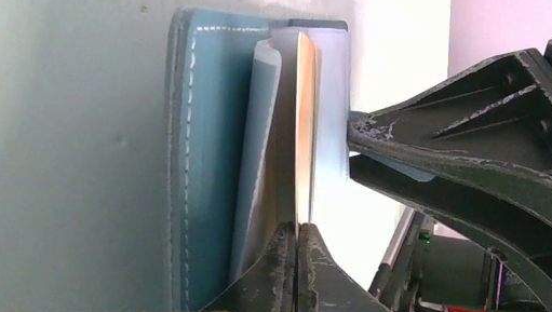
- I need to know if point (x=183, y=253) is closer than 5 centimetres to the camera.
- no
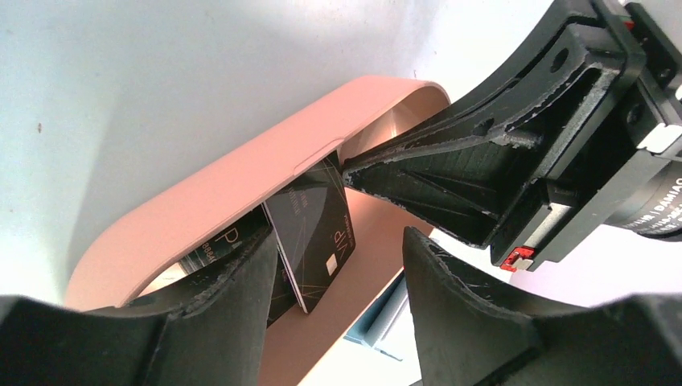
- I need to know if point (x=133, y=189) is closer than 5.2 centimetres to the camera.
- no
